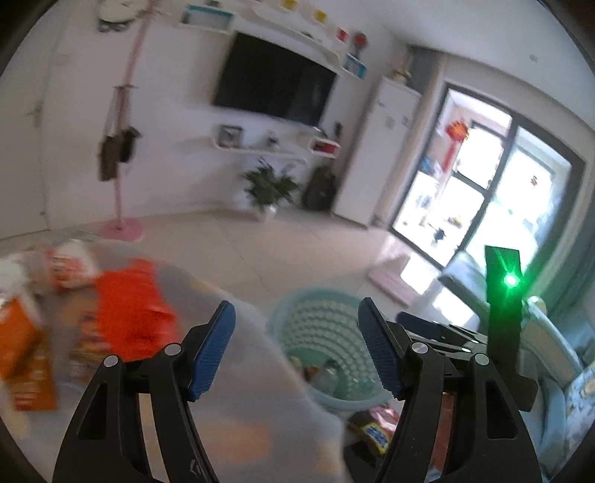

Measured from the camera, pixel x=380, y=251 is 220 centimetres away.
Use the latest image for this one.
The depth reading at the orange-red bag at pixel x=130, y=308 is 15 centimetres.
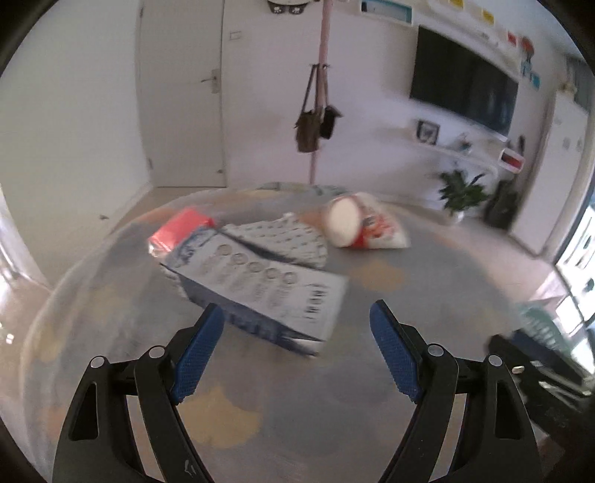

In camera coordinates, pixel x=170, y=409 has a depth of 4 centimetres.
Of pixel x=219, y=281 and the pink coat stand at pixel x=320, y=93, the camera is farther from the pink coat stand at pixel x=320, y=93.
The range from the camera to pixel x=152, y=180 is 181 centimetres.
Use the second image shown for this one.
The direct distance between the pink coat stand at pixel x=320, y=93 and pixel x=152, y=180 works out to 170 centimetres.
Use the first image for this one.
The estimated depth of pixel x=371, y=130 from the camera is 203 centimetres.
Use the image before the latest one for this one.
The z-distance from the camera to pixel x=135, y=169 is 128 centimetres.
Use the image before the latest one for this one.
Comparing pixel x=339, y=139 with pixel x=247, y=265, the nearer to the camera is pixel x=247, y=265.
